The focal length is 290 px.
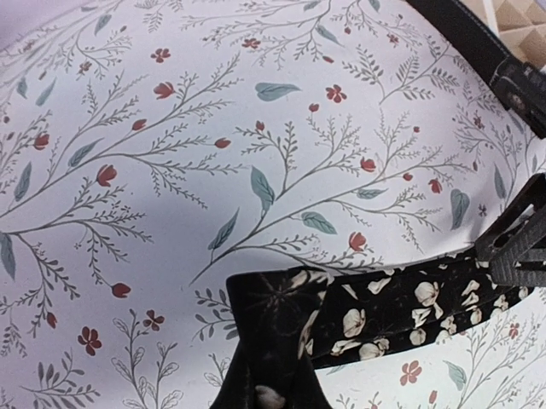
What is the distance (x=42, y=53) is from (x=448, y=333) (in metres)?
0.419

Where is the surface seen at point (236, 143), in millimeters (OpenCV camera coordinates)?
(-22, -37, 184)

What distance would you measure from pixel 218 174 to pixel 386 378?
0.164 m

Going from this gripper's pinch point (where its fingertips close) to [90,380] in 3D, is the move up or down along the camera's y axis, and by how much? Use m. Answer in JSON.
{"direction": "down", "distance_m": 0.057}

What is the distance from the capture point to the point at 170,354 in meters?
0.141

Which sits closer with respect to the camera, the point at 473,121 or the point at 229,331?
the point at 229,331

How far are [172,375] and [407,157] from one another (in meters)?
0.208

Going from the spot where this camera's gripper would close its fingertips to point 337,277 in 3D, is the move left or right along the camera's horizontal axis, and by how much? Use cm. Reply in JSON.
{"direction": "right", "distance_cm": 3.8}

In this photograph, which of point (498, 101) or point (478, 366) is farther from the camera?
point (498, 101)

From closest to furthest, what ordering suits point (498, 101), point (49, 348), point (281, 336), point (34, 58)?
point (281, 336) < point (49, 348) < point (34, 58) < point (498, 101)

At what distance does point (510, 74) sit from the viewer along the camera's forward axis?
4.72 inches

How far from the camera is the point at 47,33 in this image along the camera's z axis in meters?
0.211

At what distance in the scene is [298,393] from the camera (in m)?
0.060

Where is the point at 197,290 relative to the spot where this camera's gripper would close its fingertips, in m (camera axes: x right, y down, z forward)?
(-0.041, -0.002, 0.060)

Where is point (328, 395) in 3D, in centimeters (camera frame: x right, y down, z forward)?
(3.3, 11.3, 14.0)

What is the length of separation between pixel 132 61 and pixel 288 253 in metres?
0.192

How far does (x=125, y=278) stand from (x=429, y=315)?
0.183 metres

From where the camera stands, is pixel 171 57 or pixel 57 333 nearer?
pixel 57 333

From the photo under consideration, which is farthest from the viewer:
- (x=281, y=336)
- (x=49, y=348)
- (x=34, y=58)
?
(x=34, y=58)

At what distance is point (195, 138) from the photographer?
0.599 ft

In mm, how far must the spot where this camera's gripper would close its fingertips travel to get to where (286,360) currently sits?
33

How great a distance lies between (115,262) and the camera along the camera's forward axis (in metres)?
0.154

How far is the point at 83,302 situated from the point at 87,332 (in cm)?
1.9

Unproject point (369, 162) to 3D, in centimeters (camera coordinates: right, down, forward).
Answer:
(6.7, -2.6, 18.8)

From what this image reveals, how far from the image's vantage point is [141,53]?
0.670ft

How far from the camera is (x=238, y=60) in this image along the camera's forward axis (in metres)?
0.207

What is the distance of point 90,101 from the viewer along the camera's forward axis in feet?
0.611
